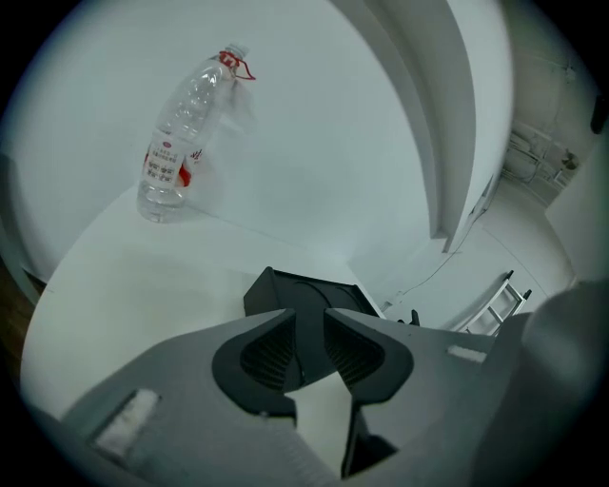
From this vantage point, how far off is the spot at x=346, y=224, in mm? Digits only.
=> 501
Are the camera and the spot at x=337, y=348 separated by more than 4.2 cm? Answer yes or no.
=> Yes.
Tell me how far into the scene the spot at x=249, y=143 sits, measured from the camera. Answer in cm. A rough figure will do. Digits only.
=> 23
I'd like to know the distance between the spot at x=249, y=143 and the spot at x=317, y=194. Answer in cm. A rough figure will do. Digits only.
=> 21
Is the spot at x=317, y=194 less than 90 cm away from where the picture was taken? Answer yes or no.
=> Yes.
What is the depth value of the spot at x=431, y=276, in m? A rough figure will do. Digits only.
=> 1.35
